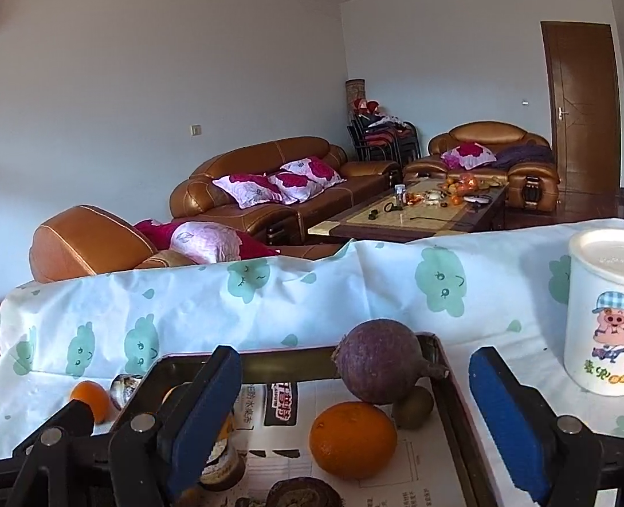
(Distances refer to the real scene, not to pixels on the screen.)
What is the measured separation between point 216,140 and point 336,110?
1905mm

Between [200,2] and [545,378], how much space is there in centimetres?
355.6

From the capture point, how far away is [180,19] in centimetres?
241.5

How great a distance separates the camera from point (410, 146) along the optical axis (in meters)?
4.035

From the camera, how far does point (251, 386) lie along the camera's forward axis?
0.245 meters

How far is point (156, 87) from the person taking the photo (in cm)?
239.6

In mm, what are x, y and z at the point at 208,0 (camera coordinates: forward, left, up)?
(2568, 1049, 2346)

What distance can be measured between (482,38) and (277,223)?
3399mm

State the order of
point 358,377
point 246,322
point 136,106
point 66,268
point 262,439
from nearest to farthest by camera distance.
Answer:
point 358,377, point 262,439, point 246,322, point 66,268, point 136,106

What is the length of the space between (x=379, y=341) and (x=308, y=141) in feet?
11.789

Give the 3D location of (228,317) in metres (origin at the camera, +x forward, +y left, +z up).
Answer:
(0.307, 0.075, -0.056)

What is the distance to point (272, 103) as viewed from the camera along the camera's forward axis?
3407mm

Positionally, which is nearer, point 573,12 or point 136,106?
point 136,106

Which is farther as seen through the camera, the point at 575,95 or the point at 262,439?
the point at 575,95

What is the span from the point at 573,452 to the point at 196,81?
323.4cm

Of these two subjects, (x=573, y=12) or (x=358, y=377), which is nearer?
(x=358, y=377)

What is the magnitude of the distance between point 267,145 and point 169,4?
166.0cm

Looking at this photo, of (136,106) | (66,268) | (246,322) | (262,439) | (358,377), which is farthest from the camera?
(136,106)

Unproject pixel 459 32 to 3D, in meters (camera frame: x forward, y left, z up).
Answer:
(3.390, -1.702, 2.709)

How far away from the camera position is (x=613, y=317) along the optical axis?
0.147 m

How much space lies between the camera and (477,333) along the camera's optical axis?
0.264 m

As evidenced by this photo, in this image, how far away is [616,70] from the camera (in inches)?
96.61

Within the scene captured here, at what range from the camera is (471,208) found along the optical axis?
170.1 centimetres
